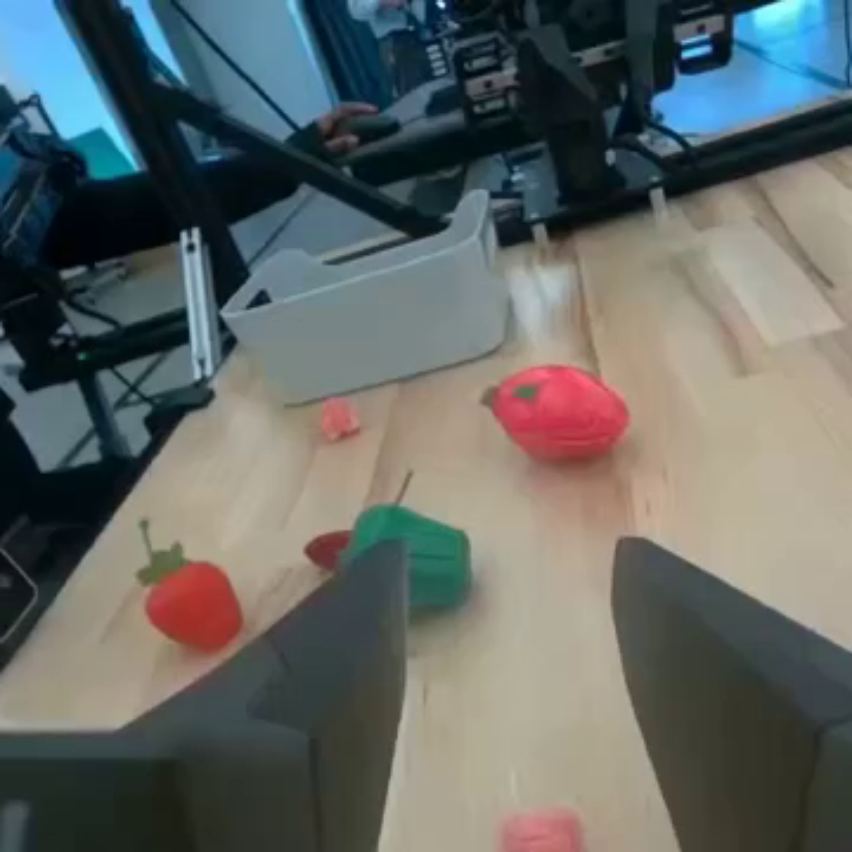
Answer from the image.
### Should the camera swing right or left to bring the red fruit located at (x=562, y=415) toward the centre of the view?
(A) left (B) right
B

### With x counting up from the image's left edge, would assigning the red strawberry located at (x=195, y=611)'s x to the red fruit located at (x=562, y=415) by mistake give an x that is too small or too large?
(A) too small (B) too large
A

